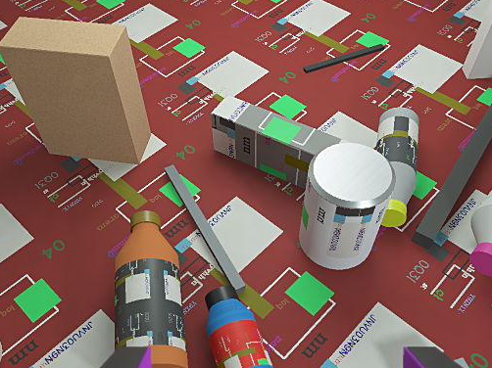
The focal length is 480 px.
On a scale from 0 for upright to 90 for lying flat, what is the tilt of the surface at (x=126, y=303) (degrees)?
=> 60°
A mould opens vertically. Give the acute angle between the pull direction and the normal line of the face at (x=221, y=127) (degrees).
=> 90°
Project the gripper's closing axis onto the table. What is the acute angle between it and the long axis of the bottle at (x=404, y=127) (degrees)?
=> 76°
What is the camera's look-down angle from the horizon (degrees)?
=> 51°
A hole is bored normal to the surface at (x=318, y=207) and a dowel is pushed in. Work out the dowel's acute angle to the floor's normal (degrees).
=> 90°
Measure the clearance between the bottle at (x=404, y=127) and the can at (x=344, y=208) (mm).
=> 6 millimeters
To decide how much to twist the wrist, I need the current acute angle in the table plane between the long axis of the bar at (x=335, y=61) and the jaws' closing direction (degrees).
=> 23°
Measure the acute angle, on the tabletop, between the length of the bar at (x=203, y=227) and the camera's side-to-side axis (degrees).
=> 62°
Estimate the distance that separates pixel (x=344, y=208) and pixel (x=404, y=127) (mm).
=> 189 millimeters
